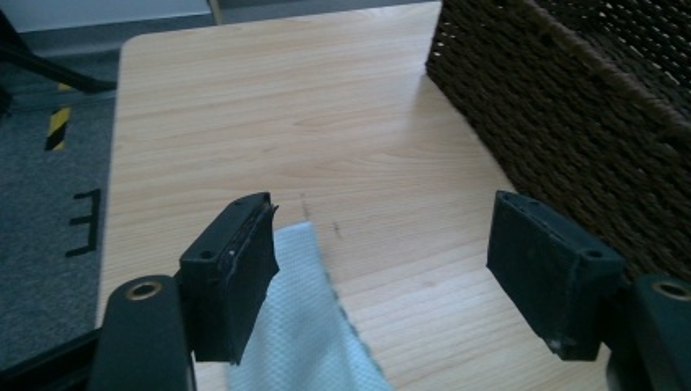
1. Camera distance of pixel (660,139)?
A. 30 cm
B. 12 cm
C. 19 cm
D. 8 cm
C.
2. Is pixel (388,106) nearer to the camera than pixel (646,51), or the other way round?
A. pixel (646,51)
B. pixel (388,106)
B.
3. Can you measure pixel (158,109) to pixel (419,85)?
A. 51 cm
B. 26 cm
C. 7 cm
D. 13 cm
B.
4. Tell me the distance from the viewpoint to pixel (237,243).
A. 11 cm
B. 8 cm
B.
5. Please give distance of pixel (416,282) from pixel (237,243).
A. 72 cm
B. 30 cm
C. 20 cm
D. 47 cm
C.
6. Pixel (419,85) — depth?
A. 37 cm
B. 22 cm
A.
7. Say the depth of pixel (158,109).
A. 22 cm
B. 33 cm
B.
